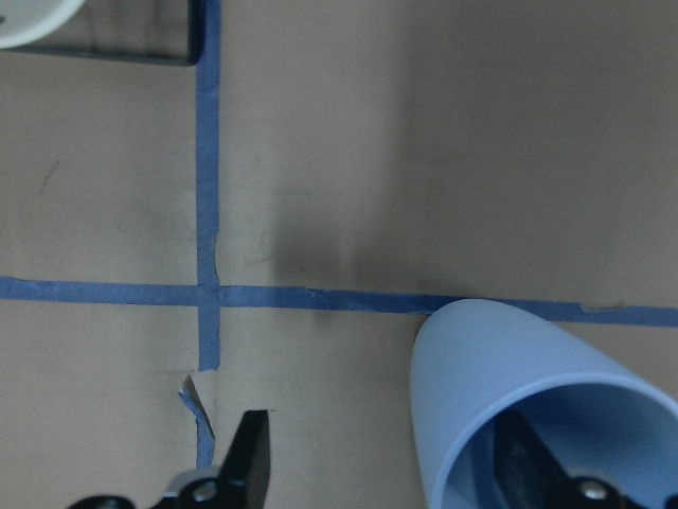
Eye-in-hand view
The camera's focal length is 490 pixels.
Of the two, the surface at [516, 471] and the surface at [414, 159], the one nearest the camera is the surface at [516, 471].
